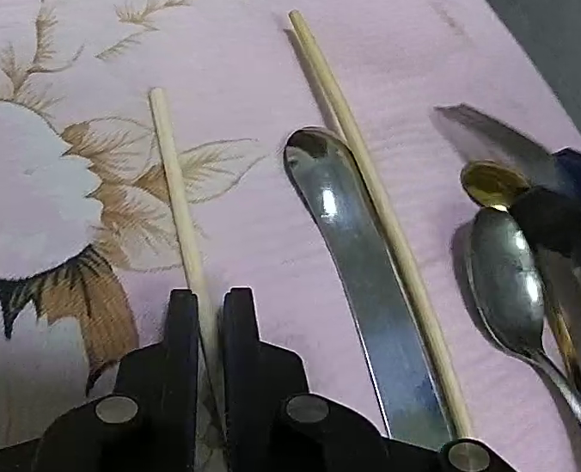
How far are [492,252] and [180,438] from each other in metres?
0.109

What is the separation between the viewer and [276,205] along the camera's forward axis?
147 millimetres

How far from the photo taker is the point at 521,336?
147 mm

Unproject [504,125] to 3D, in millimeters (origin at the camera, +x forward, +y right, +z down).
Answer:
(200, 88, -42)

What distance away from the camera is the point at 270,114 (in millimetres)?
160

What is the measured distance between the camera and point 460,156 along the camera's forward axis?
0.183 metres

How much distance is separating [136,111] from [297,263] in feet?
0.204

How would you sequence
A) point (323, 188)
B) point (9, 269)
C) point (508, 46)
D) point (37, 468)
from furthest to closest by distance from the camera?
point (508, 46)
point (323, 188)
point (9, 269)
point (37, 468)

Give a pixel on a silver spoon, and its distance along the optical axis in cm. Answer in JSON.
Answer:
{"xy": [509, 279], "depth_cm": 14.7}

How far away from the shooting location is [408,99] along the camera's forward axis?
18.7 centimetres

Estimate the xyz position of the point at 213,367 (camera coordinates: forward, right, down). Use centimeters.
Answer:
(12.1, -1.7, 3.1)

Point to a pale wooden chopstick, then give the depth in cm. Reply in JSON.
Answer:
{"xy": [178, 184], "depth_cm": 13.8}

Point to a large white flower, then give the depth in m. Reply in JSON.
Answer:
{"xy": [6, 186], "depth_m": 0.116}

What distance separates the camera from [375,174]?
16.1 centimetres

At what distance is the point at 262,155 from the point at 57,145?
58 mm

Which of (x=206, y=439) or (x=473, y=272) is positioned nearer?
(x=206, y=439)

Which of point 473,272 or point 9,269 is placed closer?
point 9,269

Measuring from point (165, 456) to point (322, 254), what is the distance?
8.2 cm

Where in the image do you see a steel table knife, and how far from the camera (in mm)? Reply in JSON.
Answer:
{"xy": [359, 263], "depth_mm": 148}

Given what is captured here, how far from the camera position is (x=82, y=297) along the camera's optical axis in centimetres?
11.4

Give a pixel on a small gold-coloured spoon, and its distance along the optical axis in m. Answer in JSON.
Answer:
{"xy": [492, 184], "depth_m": 0.180}

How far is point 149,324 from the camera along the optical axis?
11.9 centimetres
